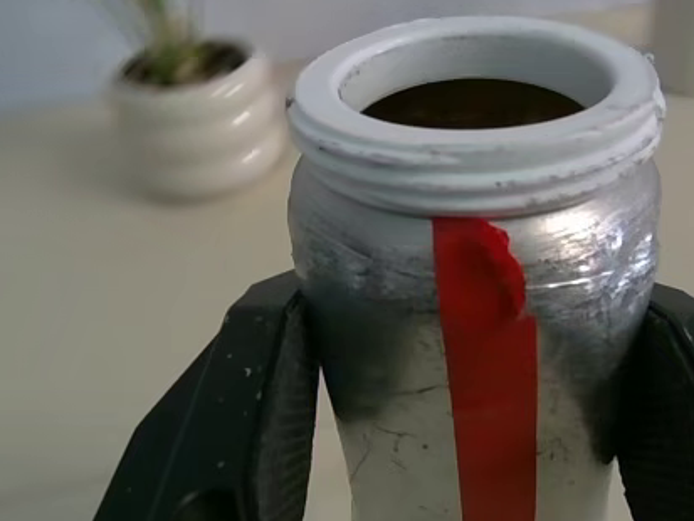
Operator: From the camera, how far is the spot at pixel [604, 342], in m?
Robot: 0.069 m
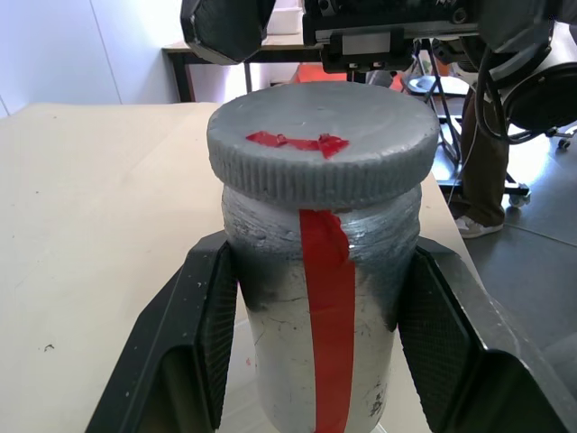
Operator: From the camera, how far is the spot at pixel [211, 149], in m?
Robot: 0.069 m
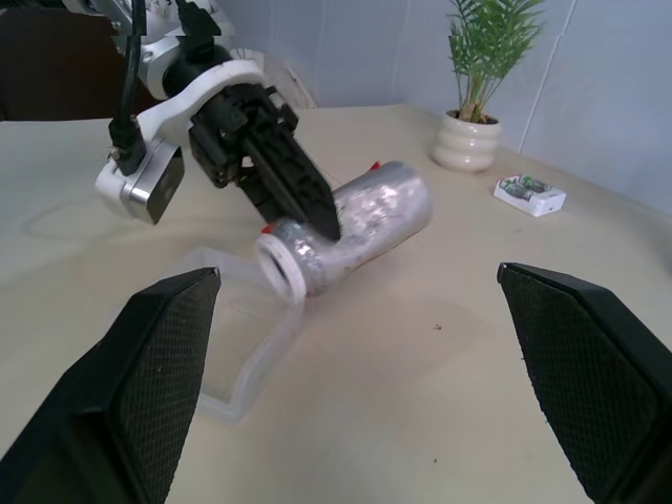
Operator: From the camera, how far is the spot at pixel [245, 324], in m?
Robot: 0.309 m
